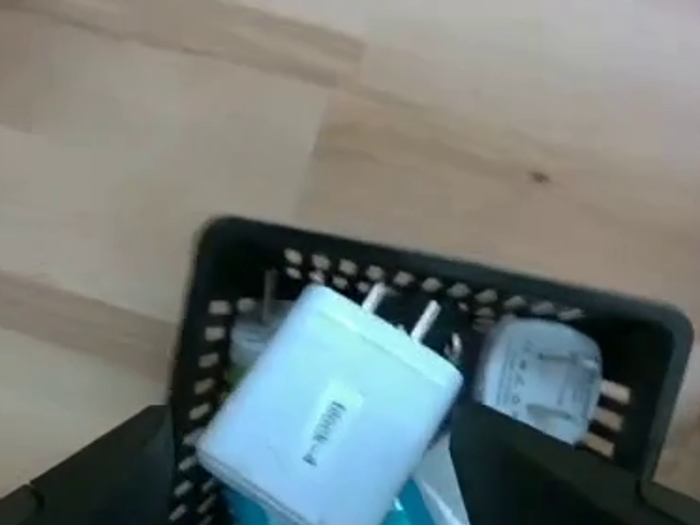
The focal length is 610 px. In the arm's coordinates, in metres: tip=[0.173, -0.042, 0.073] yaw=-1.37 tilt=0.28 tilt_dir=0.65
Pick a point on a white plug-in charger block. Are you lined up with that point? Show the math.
White plug-in charger block: at (319, 432)
Spot straight below the gripper: (328, 413)
Error right in the image ≈ -0.002 m
Error up in the image ≈ -0.005 m
Image right, in the arm's axes = (cos(yaw), sin(yaw)) = (cos(-1.37), sin(-1.37)) = (0.199, -0.980)
Image up, in the arm's axes = (-sin(yaw), cos(yaw)) = (0.980, 0.199)
Move = error right × image right + error up × image up = -0.002 × (0.199, -0.980) + (-0.005) × (0.980, 0.199) = (-0.005, 0.001) m
New position = tip + move = (0.173, -0.042) + (-0.005, 0.001) = (0.168, -0.041) m
Distance to move = √((-0.005)² + 0.001²) = 0.005 m
Lined up (within 0.02 m)? 0.005 < 0.02, so yes
